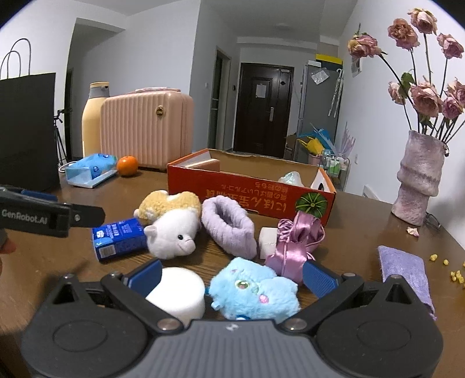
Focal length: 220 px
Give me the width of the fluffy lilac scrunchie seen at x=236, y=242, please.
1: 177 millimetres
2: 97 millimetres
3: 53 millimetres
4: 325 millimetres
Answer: 3
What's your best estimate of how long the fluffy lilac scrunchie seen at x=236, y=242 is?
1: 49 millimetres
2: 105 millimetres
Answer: 2
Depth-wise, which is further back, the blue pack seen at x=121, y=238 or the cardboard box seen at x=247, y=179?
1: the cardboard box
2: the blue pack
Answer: 1
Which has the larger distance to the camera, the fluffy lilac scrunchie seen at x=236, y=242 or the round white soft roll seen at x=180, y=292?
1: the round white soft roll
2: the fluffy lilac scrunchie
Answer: 2
